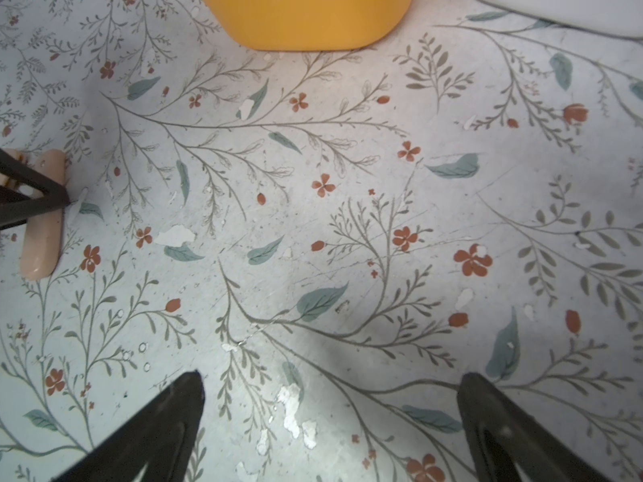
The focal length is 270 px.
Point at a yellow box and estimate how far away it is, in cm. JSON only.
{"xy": [263, 24], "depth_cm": 17.4}
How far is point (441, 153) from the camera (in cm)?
15.9
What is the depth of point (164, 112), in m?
0.22
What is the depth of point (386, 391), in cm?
13.7
